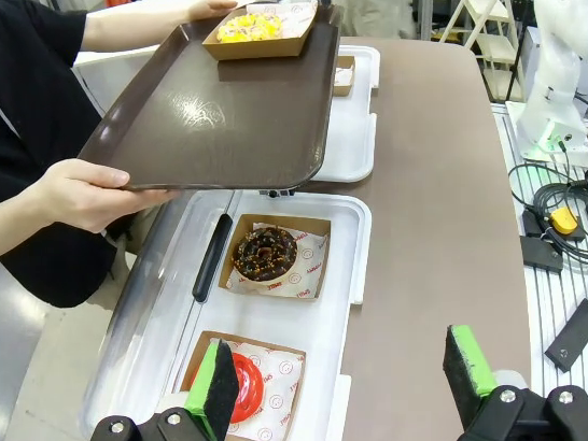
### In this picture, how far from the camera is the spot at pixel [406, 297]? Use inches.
The distance from the camera to the spot at pixel [406, 297] is 20.5 inches.

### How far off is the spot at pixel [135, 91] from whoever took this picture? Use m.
The camera is separated from the spot at pixel [135, 91] by 0.495 metres.

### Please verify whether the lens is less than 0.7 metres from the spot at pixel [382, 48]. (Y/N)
N

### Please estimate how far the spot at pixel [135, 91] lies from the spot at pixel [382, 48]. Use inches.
The straight-line distance between the spot at pixel [135, 91] and the spot at pixel [382, 48] is 26.6 inches.

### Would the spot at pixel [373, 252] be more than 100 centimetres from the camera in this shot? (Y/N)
N

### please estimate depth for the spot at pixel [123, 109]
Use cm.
Looking through the camera, the spot at pixel [123, 109] is about 47.1 centimetres away.

